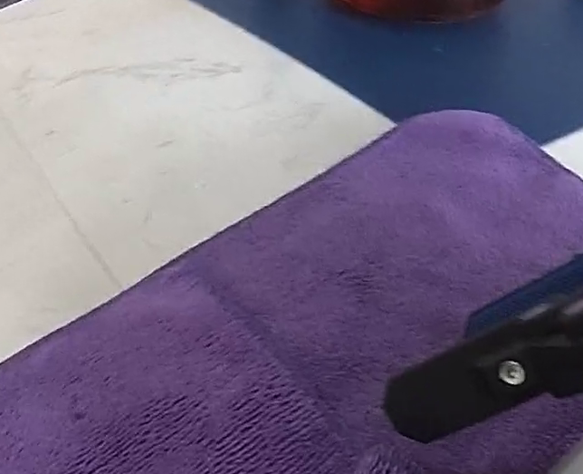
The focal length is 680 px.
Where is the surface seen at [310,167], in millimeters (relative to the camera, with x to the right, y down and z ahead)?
(9, -32, 303)

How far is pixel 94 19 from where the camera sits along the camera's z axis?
45.3 cm

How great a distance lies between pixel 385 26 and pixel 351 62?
0.188 feet

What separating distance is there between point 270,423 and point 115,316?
7.2 centimetres

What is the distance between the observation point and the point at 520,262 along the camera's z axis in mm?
247

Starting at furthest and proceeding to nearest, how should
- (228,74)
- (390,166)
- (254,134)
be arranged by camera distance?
(228,74) > (254,134) > (390,166)

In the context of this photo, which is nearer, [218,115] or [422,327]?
[422,327]

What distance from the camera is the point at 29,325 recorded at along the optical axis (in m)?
0.242

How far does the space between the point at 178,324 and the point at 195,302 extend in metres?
0.011

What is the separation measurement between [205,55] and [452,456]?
287 mm

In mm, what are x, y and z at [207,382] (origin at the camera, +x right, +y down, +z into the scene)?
(-26, 45, 207)

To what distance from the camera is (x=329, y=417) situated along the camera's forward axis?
0.197 meters

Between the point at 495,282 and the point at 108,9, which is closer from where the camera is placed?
the point at 495,282

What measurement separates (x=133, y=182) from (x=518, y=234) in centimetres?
16.8

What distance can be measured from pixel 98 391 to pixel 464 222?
154 millimetres

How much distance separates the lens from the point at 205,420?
0.644ft

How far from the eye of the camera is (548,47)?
0.396m

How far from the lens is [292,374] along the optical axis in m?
0.208

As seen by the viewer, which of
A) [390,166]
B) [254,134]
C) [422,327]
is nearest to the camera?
[422,327]

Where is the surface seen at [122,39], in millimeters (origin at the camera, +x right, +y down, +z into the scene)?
(-109, -133, 421)

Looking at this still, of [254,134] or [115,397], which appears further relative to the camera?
[254,134]

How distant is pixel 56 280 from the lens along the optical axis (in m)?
0.259

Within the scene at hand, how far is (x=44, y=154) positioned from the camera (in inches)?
12.86
